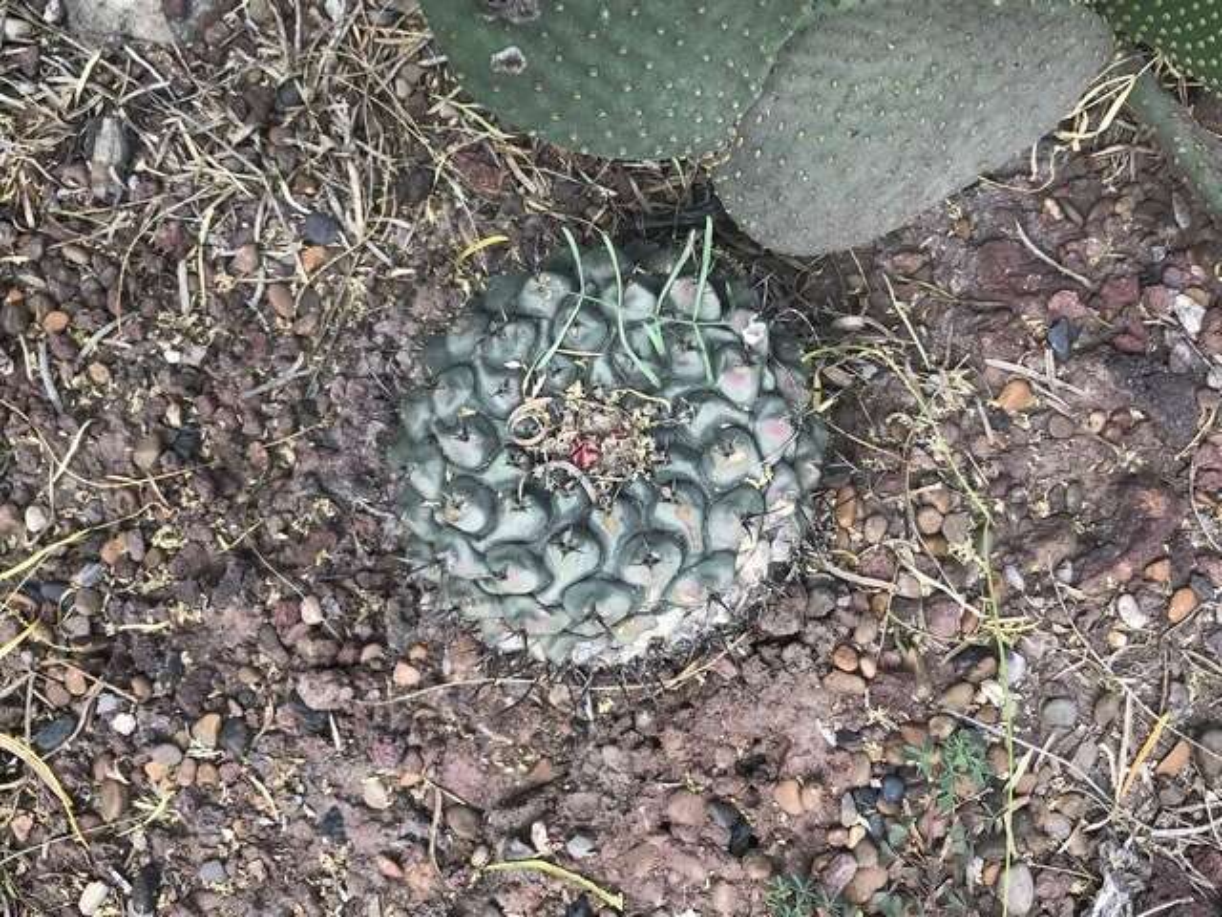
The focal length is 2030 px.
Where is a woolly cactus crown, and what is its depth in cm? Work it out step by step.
Pixel: (606, 459)
Opposite edges: (430, 577), (778, 344)
Size in the image = √((778 - 430)² + (577 - 344)²) = 419 px
Real size ≈ 11.7 cm
Depth = focal length · real size / size in the image = 2030 · 11.7 / 419 = 56.7 cm
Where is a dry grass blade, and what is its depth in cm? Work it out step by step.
Pixel: (562, 875)
Opposite edges: (485, 866), (623, 898)
Size in the image = √((623 - 485)² + (898 - 866)²) = 142 px
Real size ≈ 4.6 cm
Depth = focal length · real size / size in the image = 2030 · 4.6 / 142 = 65.8 cm
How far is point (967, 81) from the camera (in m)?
0.600
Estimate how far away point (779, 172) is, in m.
0.603
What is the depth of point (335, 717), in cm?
66.6
